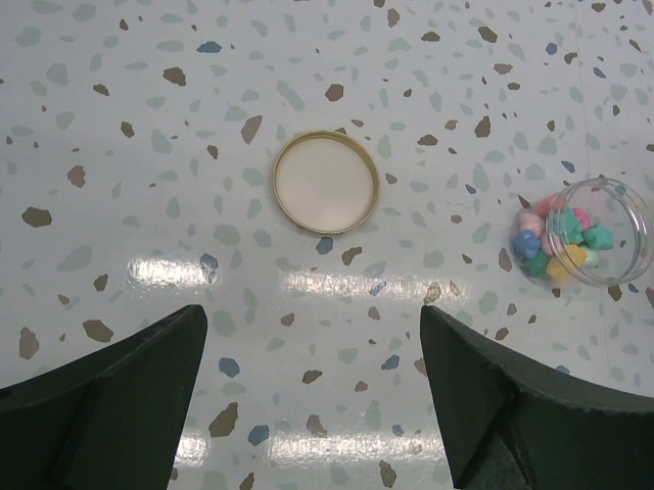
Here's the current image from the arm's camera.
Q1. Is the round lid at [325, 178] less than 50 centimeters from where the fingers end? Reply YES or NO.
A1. YES.

